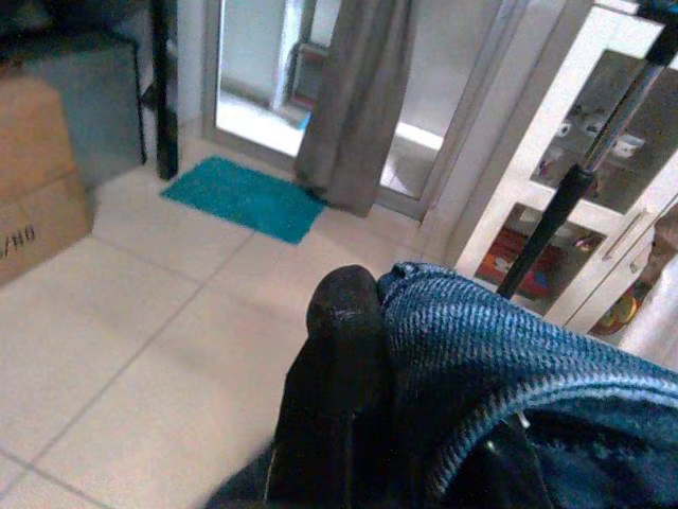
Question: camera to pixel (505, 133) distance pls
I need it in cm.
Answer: 116.0 centimeters.

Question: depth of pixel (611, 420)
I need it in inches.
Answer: 2.8 inches.

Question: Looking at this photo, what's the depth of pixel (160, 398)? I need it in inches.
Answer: 34.9 inches.

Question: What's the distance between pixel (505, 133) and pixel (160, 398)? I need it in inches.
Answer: 41.7 inches.

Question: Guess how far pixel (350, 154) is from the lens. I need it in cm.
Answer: 132.1 centimeters.

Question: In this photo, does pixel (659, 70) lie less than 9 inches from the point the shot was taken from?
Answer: No.

